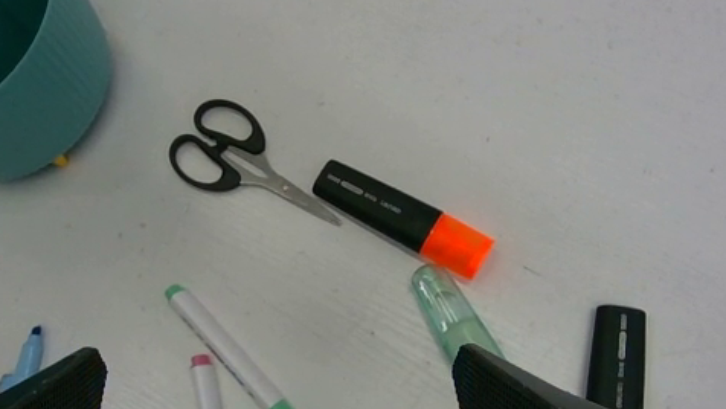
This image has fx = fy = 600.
| width (the orange-capped highlighter located at (415, 225)) | 26mm |
| the light-blue pen located at (29, 354) camera depth | 358mm |
| the orange-capped highlighter located at (415, 225) len | 104mm |
